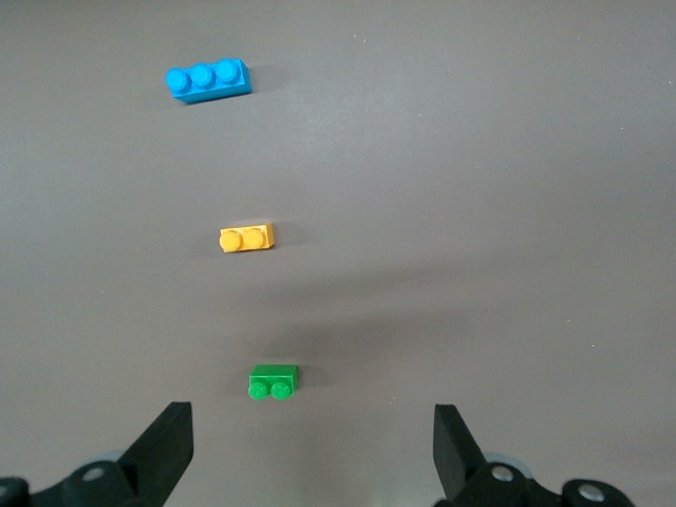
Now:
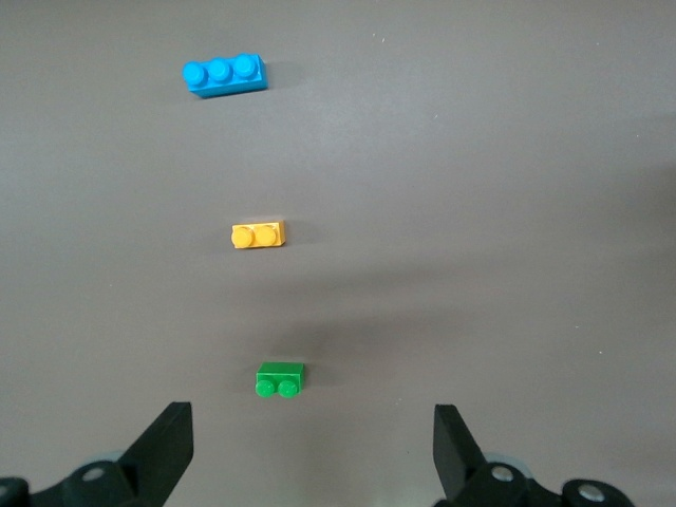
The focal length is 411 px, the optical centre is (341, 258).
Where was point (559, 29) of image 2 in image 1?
[539, 24]
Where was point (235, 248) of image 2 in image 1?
[223, 252]
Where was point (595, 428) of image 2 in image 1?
[590, 422]
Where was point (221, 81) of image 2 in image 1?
[204, 87]
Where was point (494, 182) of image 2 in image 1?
[480, 178]
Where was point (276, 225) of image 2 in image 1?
[264, 228]
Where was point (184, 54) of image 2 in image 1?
[167, 61]
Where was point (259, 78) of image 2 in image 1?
[242, 82]
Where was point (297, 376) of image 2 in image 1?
[290, 378]
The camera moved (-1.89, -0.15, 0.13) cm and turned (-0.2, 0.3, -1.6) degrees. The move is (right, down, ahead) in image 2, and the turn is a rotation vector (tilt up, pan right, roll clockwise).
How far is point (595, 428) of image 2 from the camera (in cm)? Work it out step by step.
Same point in image 1: (590, 422)
Lens distortion: small
Corrected for the turn = (590, 422) rotated by (0.2, -0.3, 1.6) degrees = (582, 427)
Shift in x = 582 − 595 = -13 px
Pixels from centre = 582 − 341 = 241 px
Depth = (focal length × move right − pixels from centre × move ahead) ÷ shift = (411 × (-1.89) − 241 × 0.13) ÷ (-13) = (-776.79 − 31.33) ÷ (-13) = -808.12 ÷ (-13) = 62.2 cm
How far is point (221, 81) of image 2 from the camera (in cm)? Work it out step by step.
Same point in image 1: (204, 87)
Lens distortion: small
Corrected for the turn = (204, 87) rotated by (0.2, -0.3, 1.6) degrees = (206, 81)
Shift in x = 206 − 221 = -15 px
Pixels from centre = 206 − 341 = -135 px
Depth = (focal length × move right − pixels from centre × move ahead) ÷ shift = (411 × (-1.89) − (-135) × 0.13) ÷ (-15) = (-776.79 − (-17.55)) ÷ (-15) = -759.24 ÷ (-15) = 50.6 cm
